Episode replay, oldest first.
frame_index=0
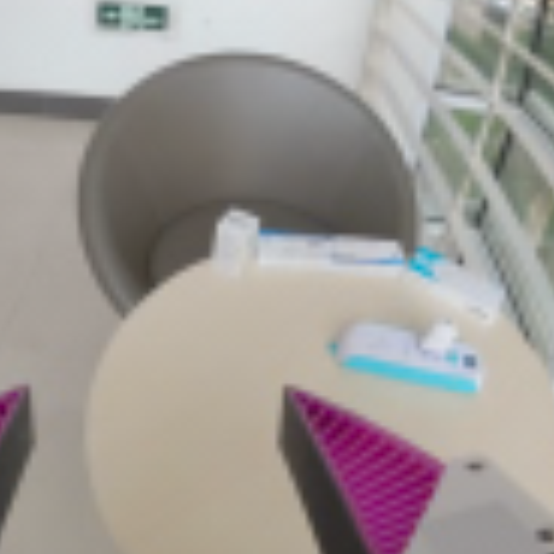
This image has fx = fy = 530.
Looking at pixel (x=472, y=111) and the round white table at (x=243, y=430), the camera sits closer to the round white table at (x=243, y=430).
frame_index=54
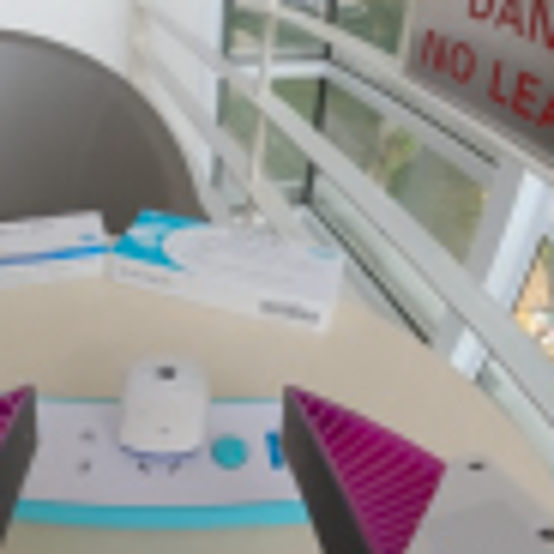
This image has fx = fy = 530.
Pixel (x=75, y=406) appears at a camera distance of 0.24 m.
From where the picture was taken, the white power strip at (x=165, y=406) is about 0.21 m away.
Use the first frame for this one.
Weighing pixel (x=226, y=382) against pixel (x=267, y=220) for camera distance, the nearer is pixel (x=226, y=382).
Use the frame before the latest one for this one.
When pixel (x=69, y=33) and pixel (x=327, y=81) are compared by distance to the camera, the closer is pixel (x=327, y=81).
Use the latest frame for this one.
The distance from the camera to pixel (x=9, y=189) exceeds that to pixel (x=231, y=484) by 0.65 m.
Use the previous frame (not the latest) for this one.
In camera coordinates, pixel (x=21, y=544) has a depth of 1.06 m.
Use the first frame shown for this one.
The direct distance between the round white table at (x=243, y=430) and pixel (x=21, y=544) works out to 0.91 m.
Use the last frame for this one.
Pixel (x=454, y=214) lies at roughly 1.95 m from the camera.
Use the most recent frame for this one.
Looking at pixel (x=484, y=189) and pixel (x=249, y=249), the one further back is pixel (x=484, y=189).
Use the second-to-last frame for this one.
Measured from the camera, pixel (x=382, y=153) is 1.29 m away.
